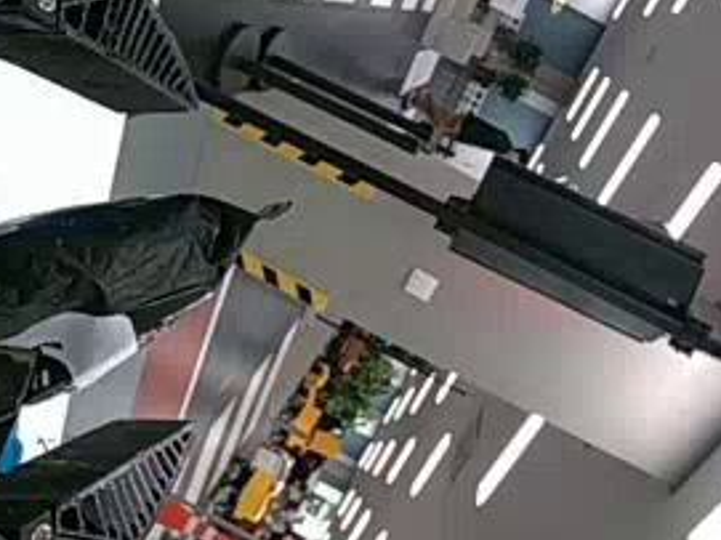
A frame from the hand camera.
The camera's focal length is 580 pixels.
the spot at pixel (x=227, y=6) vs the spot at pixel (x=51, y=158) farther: The spot at pixel (x=227, y=6).
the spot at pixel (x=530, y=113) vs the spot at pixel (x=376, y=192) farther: The spot at pixel (x=530, y=113).
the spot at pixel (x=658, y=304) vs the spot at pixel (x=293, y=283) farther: The spot at pixel (x=293, y=283).
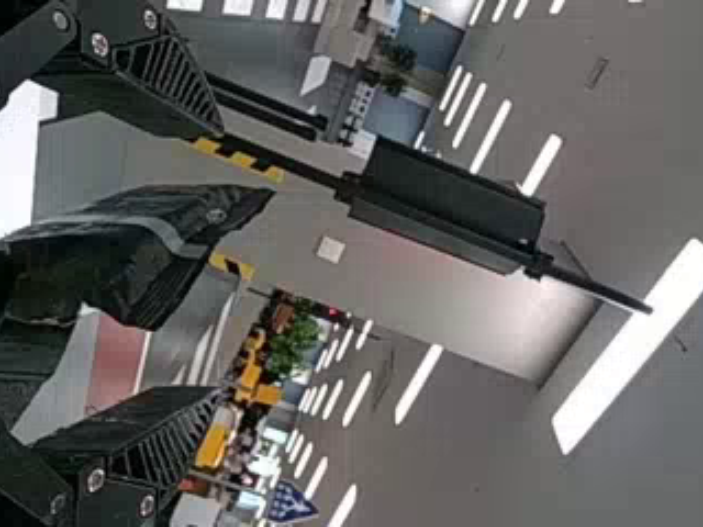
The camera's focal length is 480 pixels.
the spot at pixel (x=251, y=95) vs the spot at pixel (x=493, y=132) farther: The spot at pixel (x=493, y=132).
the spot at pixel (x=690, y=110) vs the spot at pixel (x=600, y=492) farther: The spot at pixel (x=690, y=110).
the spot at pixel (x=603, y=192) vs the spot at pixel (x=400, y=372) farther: The spot at pixel (x=400, y=372).
